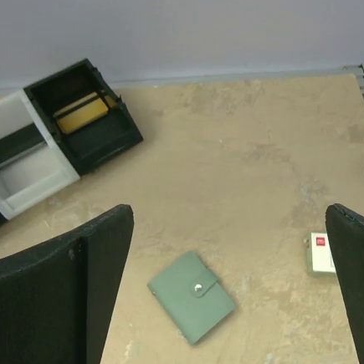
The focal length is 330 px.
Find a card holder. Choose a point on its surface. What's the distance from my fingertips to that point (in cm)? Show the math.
Where the fingertips would meet: at (229, 210), depth ≈ 15.0 cm
Card holder: at (192, 296), depth ≈ 45.4 cm
Ahead = object depth - fingertip depth = 45.4 - 15.0 = 30.4 cm
Right of the fingertips ≈ -5.3 cm
Down from the fingertips ≈ 15.1 cm
Distance = √(ahead² + right² + down²) = √(30.4² + (-5.3)² + 15.1²) = 34.4 cm
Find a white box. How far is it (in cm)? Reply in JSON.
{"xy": [320, 253], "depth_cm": 46.3}
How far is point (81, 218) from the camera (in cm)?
52.5
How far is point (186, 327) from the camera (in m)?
0.44
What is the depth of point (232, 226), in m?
0.52
